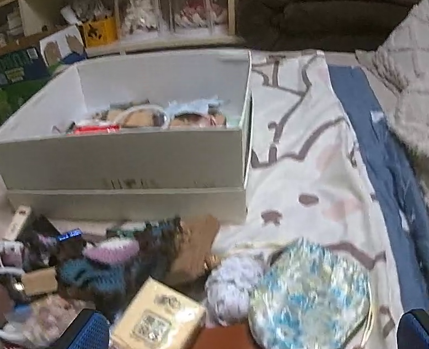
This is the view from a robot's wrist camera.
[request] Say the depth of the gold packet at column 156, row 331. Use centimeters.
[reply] Around 22.3 centimeters.
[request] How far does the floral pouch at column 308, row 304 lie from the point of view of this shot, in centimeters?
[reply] About 22.9 centimeters.
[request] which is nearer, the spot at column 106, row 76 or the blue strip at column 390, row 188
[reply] Pretty sure it's the blue strip at column 390, row 188.
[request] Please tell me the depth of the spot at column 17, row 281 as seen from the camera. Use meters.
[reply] I'd say 0.264 meters.
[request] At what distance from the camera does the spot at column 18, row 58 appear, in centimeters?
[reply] Close to 76.3 centimeters.
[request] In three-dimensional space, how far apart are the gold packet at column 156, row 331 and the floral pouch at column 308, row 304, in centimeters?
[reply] ~11.3 centimeters
